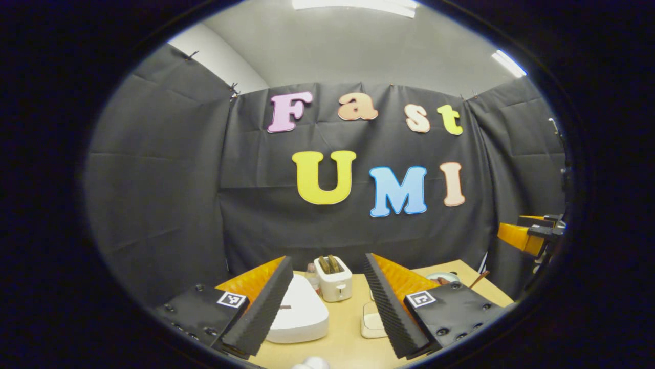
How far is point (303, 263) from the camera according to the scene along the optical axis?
36.15 inches

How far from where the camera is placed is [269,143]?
0.941 meters

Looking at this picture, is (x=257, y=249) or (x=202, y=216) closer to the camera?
(x=202, y=216)

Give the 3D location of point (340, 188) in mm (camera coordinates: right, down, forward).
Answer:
(68, 13, 912)

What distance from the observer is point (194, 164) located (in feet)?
2.377

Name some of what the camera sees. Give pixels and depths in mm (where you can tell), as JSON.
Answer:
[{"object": "white rice cooker", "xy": [299, 309]}, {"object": "white toaster", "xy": [333, 280], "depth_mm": 586}]

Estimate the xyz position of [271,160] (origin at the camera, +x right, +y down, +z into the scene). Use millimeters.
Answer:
(-342, -183, 935)

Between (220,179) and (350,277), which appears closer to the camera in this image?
(350,277)

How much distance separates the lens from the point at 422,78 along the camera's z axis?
5.780ft

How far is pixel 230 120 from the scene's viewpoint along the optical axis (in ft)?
3.136

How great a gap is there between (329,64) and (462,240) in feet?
9.761

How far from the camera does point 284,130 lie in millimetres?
944

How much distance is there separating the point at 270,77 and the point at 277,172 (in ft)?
8.381

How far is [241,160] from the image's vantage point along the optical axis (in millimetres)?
935

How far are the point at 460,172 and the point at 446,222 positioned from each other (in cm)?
41.3

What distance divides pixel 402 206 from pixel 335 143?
0.592 metres

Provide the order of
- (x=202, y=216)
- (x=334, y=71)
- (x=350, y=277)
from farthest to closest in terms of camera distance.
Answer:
(x=334, y=71) > (x=202, y=216) > (x=350, y=277)

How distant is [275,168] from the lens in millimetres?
932
